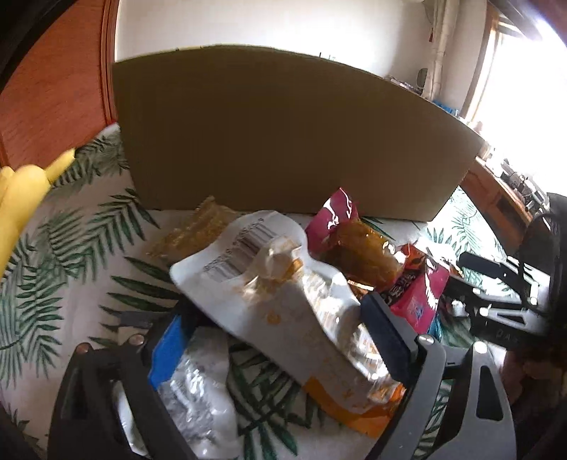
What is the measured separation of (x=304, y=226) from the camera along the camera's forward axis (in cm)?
17.6

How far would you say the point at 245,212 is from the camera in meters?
0.175

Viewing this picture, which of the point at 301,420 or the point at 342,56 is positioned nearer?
the point at 301,420

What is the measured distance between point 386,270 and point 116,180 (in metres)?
0.259

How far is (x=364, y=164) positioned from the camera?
0.482ft

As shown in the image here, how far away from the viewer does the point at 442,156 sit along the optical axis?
0.141m

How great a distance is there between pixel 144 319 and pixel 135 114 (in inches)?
4.87

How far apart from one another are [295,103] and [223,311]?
0.382 feet

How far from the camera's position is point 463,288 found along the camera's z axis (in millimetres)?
124

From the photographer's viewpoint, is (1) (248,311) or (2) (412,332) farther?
(1) (248,311)

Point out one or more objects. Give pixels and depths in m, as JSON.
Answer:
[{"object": "box", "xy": [284, 134], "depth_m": 0.123}, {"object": "pink packet", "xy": [354, 240], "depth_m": 0.131}, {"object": "silver packet", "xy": [191, 396], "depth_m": 0.072}]

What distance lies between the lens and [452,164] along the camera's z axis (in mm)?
148

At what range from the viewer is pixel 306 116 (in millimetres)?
115

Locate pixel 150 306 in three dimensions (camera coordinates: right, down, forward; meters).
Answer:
(-0.079, 0.043, 0.110)

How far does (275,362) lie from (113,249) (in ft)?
0.450

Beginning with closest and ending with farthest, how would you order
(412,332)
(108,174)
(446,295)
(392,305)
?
(412,332), (392,305), (446,295), (108,174)

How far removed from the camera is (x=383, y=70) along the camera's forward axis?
1.482m

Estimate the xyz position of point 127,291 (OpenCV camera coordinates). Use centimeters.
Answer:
(-10.0, 3.7, 11.1)
